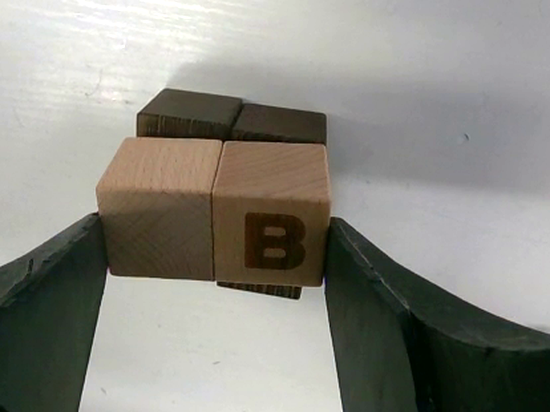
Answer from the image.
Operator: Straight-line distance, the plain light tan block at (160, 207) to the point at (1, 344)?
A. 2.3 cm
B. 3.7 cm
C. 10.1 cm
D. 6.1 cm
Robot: D.
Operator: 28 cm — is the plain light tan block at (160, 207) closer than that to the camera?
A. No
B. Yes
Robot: B.
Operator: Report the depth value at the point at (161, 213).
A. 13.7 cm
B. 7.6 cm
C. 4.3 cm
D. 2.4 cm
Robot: A.
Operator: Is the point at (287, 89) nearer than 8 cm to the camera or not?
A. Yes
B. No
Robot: B.
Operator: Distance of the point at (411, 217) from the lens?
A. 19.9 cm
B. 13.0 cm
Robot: A.
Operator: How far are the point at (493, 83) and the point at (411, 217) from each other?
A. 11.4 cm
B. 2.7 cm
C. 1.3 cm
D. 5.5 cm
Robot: D.
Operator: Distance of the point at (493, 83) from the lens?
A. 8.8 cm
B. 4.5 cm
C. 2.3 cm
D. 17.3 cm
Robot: D.
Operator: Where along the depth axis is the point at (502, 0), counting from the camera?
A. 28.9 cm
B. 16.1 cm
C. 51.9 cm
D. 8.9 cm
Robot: B.
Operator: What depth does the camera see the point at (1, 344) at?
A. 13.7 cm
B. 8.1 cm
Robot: B.
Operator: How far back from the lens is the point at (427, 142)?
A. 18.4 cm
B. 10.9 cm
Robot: A.
